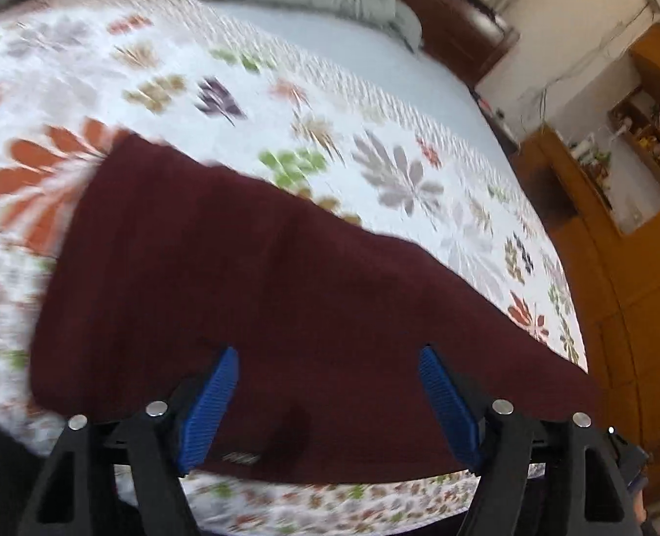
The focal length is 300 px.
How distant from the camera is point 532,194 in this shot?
180.8 cm

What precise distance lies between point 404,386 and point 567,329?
22.70 inches

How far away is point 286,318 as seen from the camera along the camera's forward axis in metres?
0.188

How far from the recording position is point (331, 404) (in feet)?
0.612

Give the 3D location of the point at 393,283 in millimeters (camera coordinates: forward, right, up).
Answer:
(248, 53, -13)

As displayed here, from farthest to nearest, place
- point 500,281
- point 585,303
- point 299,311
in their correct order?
point 585,303
point 500,281
point 299,311

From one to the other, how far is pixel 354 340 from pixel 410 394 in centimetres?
6.9

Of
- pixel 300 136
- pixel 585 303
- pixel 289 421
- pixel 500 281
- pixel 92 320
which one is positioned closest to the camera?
pixel 92 320

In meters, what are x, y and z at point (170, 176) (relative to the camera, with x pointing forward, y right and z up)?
(0.154, -0.094, 0.054)

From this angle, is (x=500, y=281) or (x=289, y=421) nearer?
(x=289, y=421)

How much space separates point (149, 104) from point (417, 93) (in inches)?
30.80

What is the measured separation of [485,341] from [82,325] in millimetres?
348

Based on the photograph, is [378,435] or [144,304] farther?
[378,435]

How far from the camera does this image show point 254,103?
1.164ft

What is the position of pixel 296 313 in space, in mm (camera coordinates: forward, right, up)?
(193, -22, -30)

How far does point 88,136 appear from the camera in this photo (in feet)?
0.608

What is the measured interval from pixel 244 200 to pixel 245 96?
0.268 m

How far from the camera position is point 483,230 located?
0.478 m

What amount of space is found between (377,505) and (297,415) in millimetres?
122

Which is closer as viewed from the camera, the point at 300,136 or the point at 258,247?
the point at 258,247

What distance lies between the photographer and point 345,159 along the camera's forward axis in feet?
1.258

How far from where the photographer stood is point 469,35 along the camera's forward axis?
132.3 centimetres

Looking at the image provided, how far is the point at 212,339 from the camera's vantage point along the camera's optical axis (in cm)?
15.7
